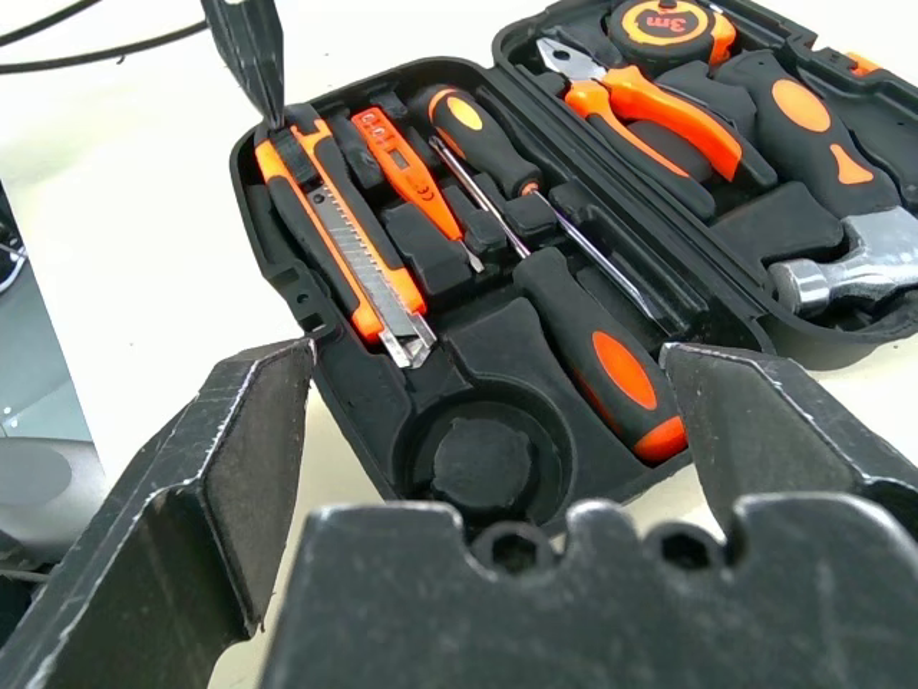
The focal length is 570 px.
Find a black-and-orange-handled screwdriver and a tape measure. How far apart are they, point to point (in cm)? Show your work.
Black-and-orange-handled screwdriver: at (805, 139), depth ≈ 22.9 cm
Tape measure: at (661, 35), depth ≈ 28.5 cm
Difference in the image plane ≈ 8.2 cm
Depth difference = 28.5 − 22.9 = 5.6 cm
Total distance = √(difference in the image plane² + depth difference²) = √(8.2² + 5.6²) = 9.9 cm
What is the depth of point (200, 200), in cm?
29.0
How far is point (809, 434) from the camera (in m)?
0.064
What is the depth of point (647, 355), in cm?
19.1
